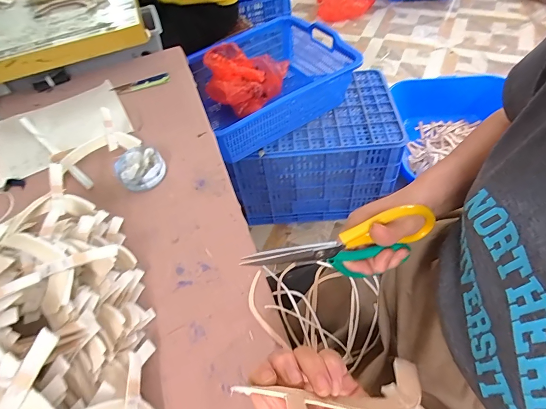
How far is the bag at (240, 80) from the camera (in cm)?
102.6
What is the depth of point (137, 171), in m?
0.483
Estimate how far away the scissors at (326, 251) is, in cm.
31.6
